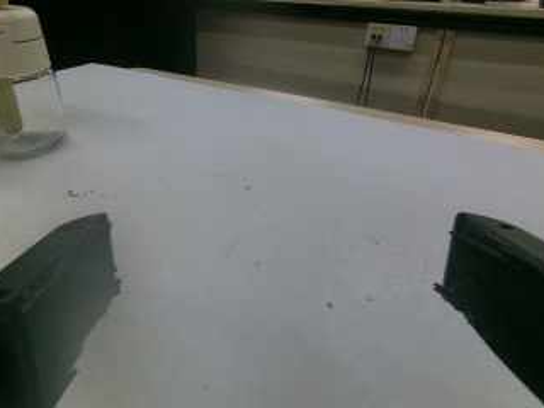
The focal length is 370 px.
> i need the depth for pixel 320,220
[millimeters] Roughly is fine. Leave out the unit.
251
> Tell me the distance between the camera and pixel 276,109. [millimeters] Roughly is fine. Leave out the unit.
449
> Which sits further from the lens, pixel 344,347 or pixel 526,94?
pixel 526,94
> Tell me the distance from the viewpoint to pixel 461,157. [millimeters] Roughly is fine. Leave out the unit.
358
